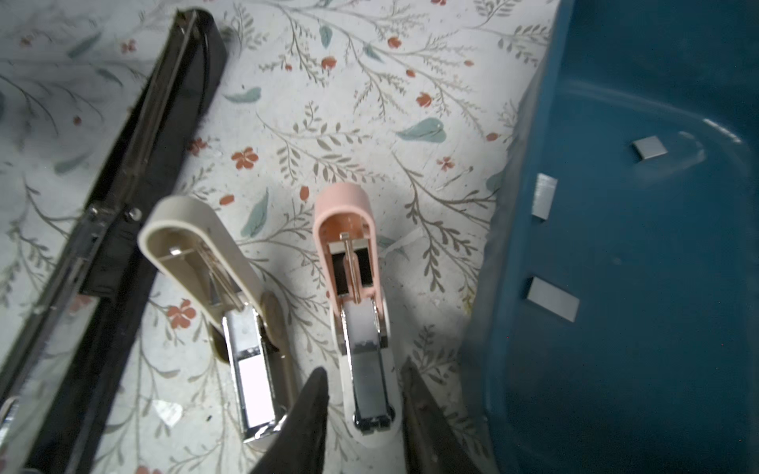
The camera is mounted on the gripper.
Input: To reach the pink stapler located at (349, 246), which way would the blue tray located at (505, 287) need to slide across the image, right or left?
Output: left
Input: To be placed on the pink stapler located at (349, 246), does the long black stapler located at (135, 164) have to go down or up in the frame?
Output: down
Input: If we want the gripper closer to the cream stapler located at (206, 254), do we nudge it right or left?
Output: left
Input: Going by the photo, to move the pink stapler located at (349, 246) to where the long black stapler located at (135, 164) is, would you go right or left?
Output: left
